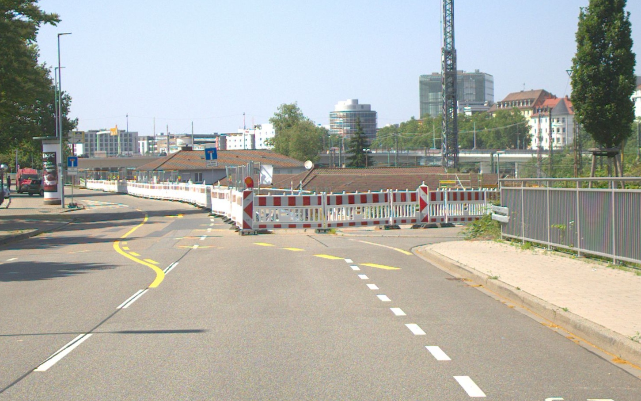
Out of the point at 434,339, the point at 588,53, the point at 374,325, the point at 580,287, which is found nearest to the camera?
the point at 434,339

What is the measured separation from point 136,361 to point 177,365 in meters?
0.45

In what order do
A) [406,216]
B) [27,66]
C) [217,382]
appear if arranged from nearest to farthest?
[217,382] → [406,216] → [27,66]

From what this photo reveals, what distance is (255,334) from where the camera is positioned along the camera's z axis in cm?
1484

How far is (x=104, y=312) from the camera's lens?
17.7 m

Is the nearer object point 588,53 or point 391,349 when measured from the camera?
point 391,349

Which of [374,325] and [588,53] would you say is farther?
[588,53]

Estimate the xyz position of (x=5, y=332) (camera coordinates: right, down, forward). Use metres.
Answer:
(-3.24, 1.35, 15.55)

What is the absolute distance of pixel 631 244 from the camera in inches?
885

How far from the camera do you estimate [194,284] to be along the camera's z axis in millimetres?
22102

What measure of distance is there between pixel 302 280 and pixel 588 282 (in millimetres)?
4900

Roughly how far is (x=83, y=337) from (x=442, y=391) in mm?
5095

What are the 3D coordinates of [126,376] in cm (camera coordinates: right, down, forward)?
(-151, 136, 1172)

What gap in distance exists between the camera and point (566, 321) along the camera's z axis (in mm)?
15837

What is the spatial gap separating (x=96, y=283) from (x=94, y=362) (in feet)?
32.7

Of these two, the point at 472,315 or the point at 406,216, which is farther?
the point at 406,216

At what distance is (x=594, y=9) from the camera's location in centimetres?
3235

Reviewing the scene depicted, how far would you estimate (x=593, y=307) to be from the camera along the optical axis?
1621cm

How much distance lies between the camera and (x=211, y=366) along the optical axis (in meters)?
12.2

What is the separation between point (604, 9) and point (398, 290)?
538 inches

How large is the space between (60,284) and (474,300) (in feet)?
22.7

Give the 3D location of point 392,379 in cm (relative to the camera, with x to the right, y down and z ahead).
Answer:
(56, 137, 1172)

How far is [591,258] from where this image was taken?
24.7m
